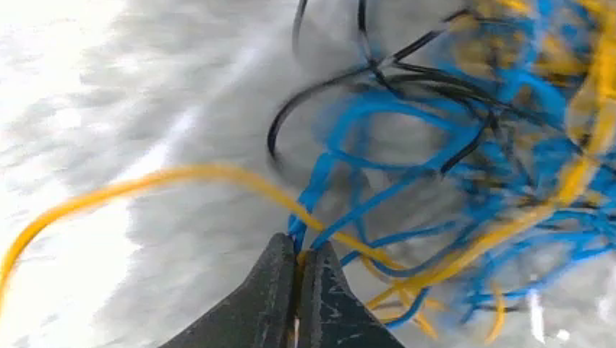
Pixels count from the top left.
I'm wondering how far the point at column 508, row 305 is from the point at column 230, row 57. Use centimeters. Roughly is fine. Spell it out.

eleven centimetres

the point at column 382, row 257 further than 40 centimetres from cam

nope

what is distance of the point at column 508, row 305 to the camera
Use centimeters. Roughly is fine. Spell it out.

eighteen centimetres

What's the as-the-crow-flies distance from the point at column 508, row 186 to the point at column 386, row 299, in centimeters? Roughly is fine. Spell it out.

five centimetres

